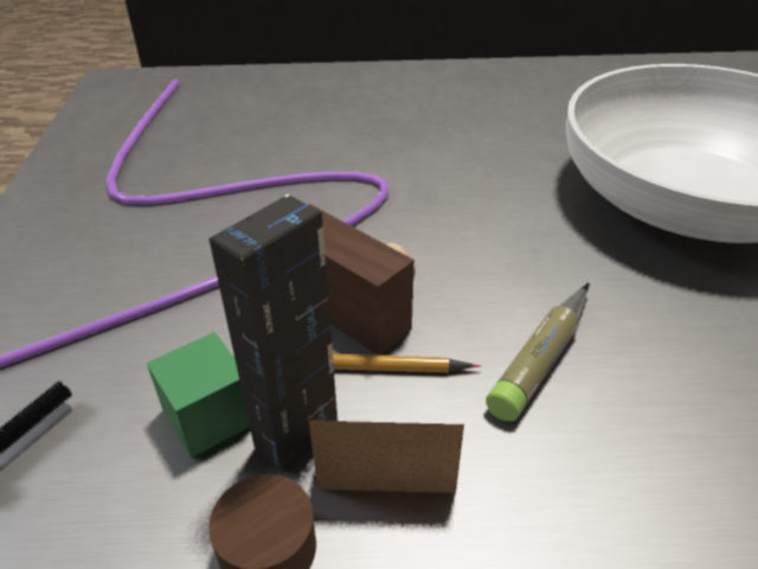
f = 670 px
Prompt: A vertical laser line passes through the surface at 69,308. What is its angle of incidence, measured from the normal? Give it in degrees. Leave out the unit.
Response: 0

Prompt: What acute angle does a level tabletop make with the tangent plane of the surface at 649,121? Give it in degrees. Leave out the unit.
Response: 38

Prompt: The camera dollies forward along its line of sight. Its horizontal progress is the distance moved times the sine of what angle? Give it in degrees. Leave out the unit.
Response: 49

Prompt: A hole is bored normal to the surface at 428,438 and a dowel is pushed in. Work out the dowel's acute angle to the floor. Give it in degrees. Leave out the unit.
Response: 0

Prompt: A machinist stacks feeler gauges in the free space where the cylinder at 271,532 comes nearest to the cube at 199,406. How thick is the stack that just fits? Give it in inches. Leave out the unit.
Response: 1.5

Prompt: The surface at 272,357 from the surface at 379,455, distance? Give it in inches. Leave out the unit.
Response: 2.3

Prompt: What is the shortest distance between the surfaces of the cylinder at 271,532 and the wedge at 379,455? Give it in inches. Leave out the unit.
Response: 0.5

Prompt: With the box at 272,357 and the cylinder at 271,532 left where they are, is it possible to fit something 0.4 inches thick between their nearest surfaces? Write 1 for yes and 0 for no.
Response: 1

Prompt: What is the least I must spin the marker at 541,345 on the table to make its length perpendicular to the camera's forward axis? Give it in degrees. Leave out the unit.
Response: 55

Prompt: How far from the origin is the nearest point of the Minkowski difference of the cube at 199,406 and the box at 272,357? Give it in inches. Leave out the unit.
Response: 0.4

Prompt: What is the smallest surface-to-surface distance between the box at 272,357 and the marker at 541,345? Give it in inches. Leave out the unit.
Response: 2.7

